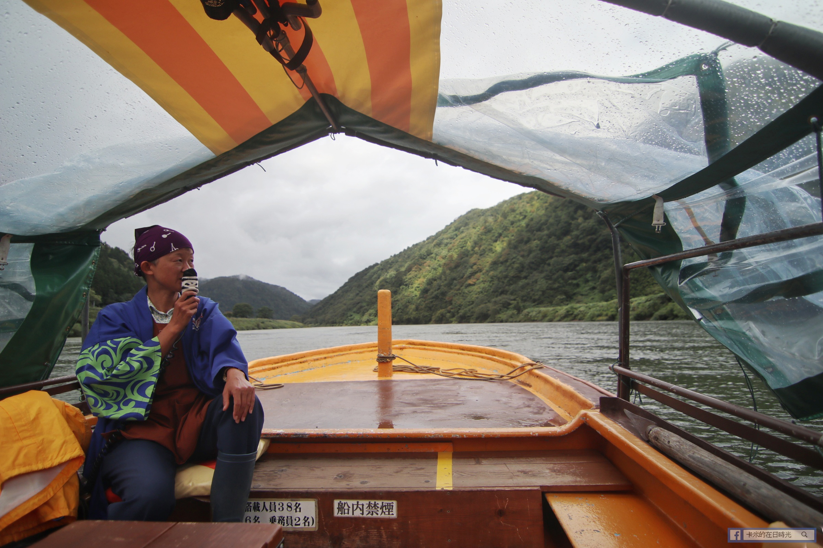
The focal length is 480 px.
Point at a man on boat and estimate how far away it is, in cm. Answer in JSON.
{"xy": [165, 393], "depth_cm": 165.7}
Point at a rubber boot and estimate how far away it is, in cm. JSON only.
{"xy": [231, 485], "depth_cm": 151.7}
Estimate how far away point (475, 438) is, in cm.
199.9
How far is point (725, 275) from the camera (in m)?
1.713
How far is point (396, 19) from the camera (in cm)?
181.5
